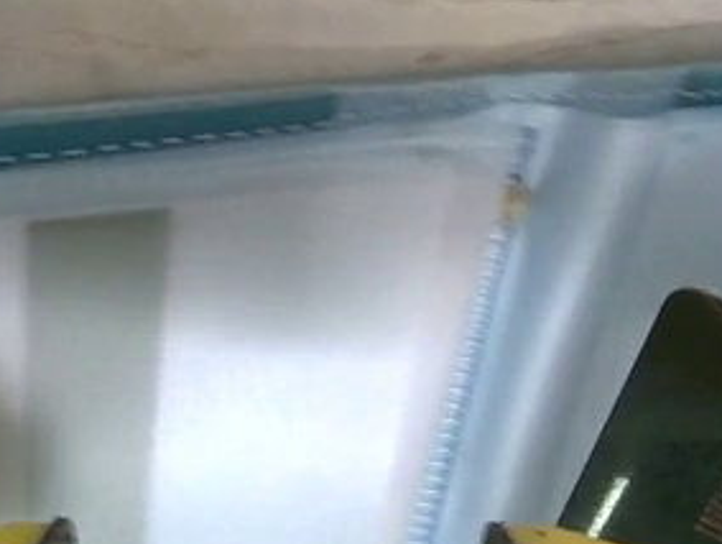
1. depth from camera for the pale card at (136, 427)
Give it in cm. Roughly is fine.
10
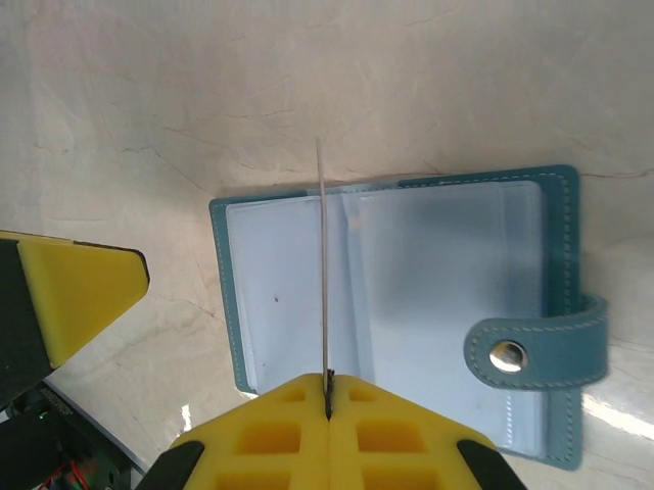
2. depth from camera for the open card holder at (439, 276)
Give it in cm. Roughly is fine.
15
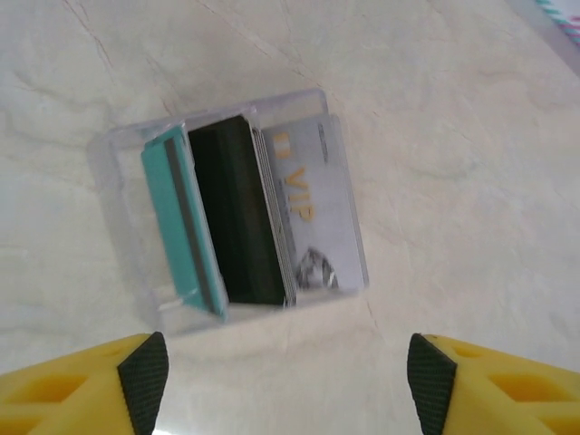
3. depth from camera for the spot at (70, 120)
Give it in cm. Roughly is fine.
19
